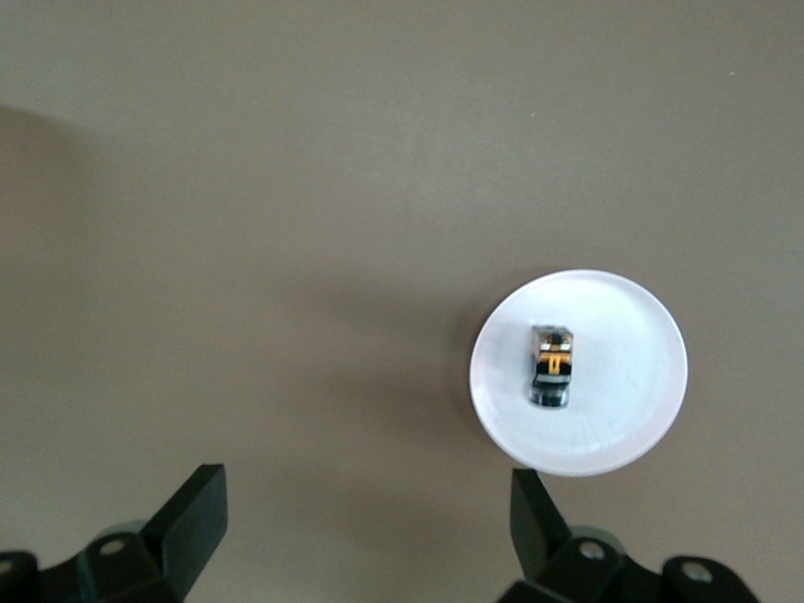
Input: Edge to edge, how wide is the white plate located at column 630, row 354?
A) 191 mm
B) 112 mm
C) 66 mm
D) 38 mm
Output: A
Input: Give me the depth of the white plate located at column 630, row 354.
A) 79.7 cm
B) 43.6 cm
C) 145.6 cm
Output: B
